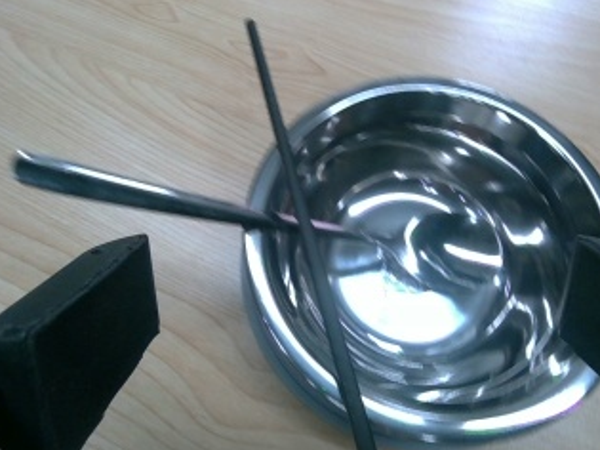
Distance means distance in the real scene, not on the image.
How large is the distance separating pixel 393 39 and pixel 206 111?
12.0cm

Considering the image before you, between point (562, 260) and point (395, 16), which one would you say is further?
point (395, 16)

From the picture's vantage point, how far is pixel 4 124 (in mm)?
229

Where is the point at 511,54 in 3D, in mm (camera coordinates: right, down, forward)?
(127, -102, 241)

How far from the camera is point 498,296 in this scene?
173mm

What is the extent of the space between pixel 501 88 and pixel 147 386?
23.7 centimetres

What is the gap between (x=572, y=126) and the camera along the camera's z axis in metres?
0.220

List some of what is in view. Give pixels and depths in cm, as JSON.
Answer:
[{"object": "thin black stick", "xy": [301, 225], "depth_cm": 16.0}, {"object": "steel bowl", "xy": [488, 283], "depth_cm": 17.5}, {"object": "metal handle", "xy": [134, 191], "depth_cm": 12.4}]

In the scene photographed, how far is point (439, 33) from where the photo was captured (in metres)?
0.249

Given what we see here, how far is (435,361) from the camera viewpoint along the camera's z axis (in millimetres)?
166

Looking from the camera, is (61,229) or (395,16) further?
(395,16)

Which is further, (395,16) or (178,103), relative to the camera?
(395,16)

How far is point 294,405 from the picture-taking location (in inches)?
6.69

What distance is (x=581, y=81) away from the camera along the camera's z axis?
23.2 cm

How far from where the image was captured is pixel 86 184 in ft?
0.377

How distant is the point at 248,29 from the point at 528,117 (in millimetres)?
169

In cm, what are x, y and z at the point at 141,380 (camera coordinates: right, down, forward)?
(-6.6, 6.5, 17.6)

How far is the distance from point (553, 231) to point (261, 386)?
5.33 inches
